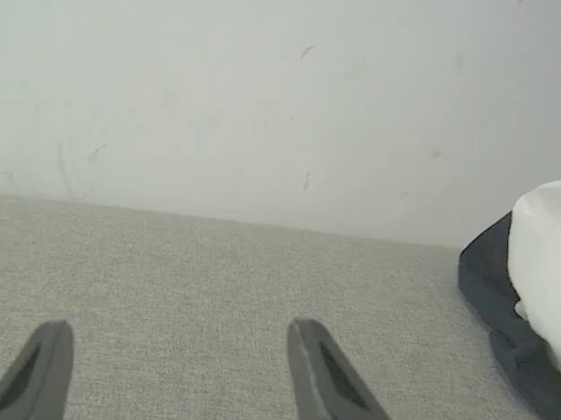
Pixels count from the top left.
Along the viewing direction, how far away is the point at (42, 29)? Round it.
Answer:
About 52 cm
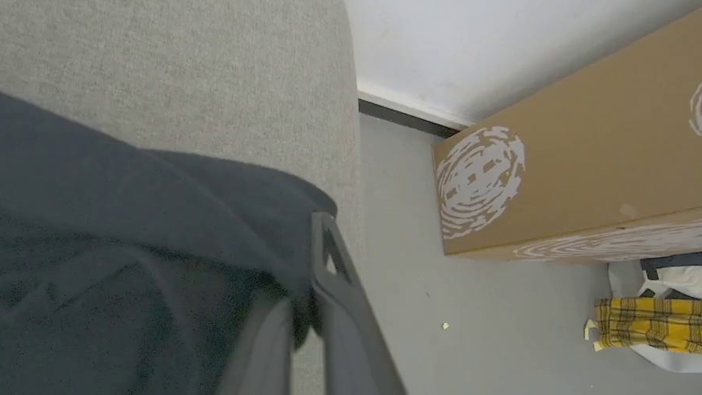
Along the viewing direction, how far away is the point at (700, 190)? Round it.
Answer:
About 45 cm
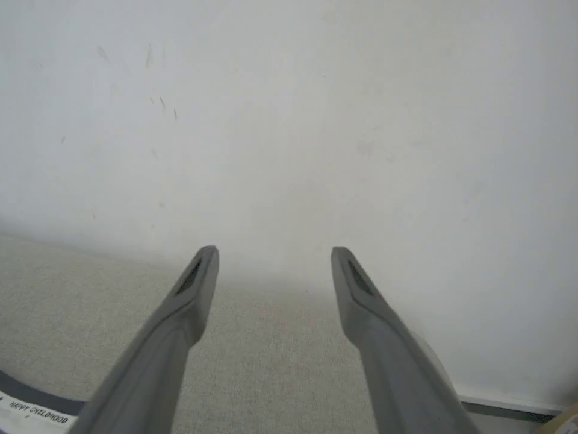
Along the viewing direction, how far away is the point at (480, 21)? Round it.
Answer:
About 31 cm
